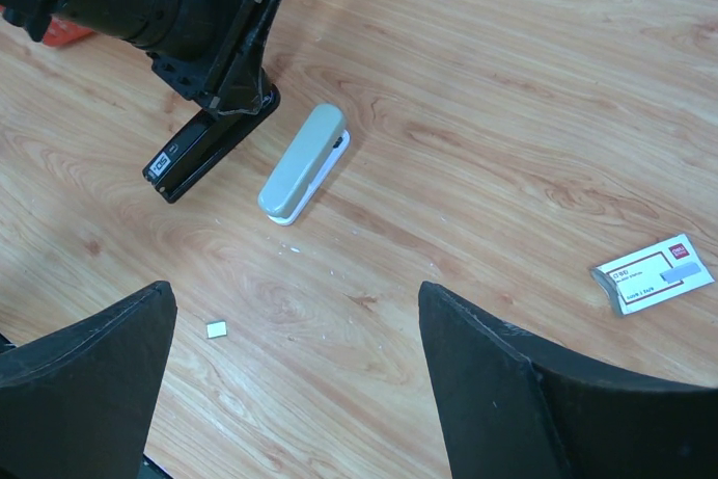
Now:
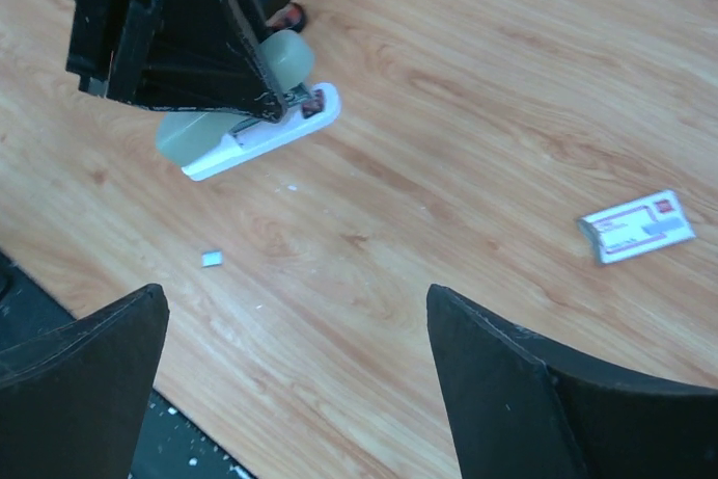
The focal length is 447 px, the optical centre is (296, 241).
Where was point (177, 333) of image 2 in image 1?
[185, 411]
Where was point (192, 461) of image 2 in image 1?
out of view
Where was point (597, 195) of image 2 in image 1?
[608, 242]
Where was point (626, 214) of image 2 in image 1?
[641, 261]
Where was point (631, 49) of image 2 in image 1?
[626, 90]
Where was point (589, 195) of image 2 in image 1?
[601, 243]
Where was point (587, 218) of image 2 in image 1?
[602, 267]
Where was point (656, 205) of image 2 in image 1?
[670, 250]
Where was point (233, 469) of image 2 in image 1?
out of view
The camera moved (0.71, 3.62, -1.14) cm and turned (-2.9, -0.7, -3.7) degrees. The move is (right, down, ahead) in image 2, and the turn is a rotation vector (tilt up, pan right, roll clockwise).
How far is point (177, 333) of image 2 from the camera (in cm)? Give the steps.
In image 1: (185, 411)
Lens distortion: small
Without the rotation = (185, 411) rotated by (2.9, 0.7, 3.7) degrees = (183, 378)
Parallax in y = 378 - 333 = 45 px
Pixels from centre = 378 - 241 = 137 px
Depth = (focal length × move down - pixels from centre × move ahead) / parallax = (447 × 3.62 - 137 × (-1.14)) / 45 = (1618.14 - (-156.18)) / 45 = 1774.32 / 45 = 39.4 cm
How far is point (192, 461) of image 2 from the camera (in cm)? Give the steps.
In image 1: out of view, so can't triangulate
Estimated depth ≈ 35.9 cm
